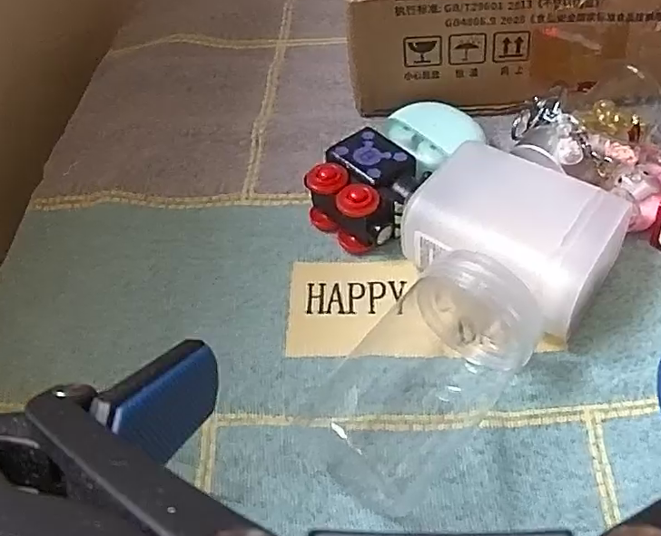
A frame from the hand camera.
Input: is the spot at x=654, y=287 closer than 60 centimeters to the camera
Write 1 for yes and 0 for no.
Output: 1
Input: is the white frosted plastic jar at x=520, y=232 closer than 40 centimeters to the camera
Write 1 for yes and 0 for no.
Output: 1
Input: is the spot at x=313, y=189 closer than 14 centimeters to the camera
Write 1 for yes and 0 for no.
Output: 0
